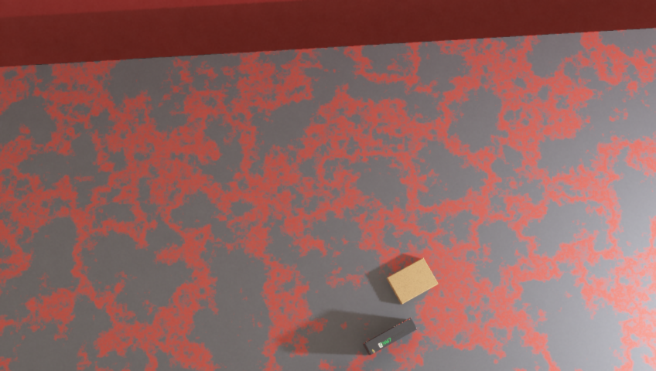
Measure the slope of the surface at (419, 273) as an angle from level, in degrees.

0

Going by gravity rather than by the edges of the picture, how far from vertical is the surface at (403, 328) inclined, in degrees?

90

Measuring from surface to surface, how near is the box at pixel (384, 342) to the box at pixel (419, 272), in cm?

2.0

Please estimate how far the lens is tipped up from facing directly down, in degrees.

13

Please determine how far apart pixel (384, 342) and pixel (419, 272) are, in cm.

10.6

